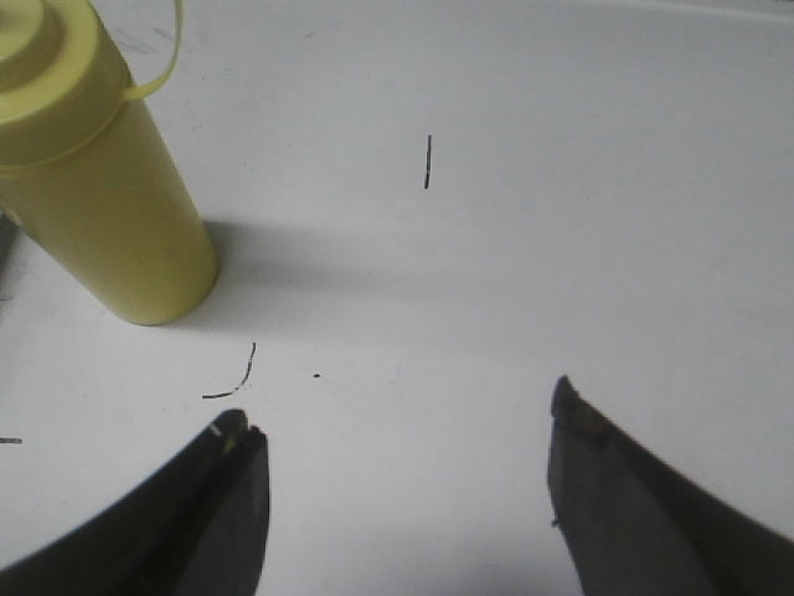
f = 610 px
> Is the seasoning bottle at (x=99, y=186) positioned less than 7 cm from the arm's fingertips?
no
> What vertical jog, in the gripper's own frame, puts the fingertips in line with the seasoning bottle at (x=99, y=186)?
up by 2.8 cm
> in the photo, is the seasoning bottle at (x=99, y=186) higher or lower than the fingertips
higher
